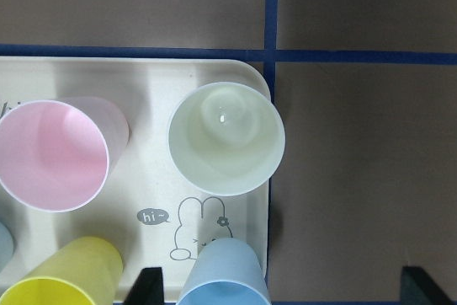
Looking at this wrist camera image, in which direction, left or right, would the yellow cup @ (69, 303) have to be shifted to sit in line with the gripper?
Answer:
Right
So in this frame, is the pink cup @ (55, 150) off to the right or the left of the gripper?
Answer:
Left
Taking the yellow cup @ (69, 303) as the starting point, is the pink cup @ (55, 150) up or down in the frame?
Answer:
Up
